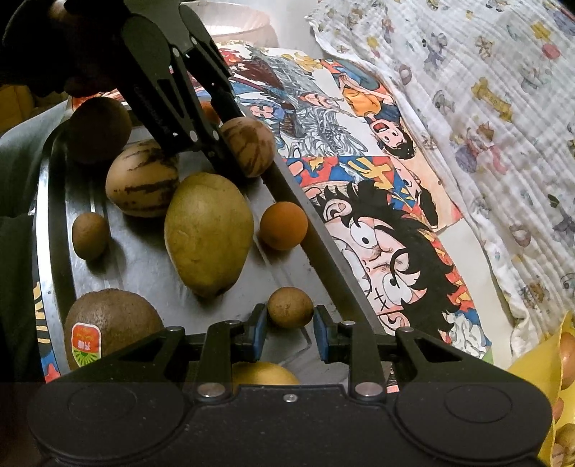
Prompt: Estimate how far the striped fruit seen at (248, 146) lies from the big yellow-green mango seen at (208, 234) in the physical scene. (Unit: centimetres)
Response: Approx. 8.6 centimeters.

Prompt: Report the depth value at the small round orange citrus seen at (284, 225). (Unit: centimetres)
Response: Approx. 18.1 centimeters.

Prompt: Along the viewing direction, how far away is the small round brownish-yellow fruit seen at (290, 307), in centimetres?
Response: Approx. 14.5 centimeters.

